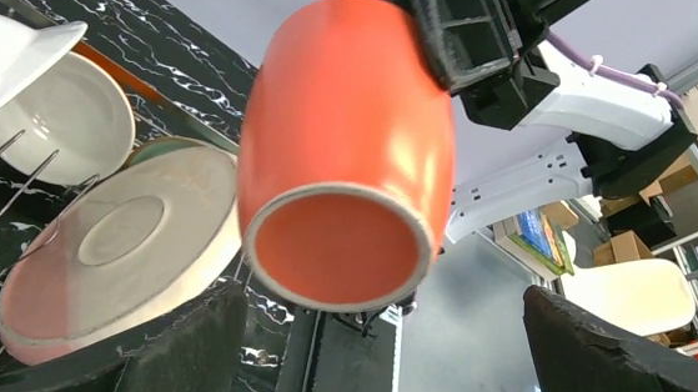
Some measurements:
Is the plate located at 25,50 located left or right of the gripper in the camera view?
Left.
Would a person carrying the orange bowl located at 347,150 over to the round dish located at 73,111 have to move it toward the right or the left side of the photo?
Left.
If the orange bowl located at 347,150 is the reference, is the plate located at 25,50 farther from the camera or closer?
Farther.
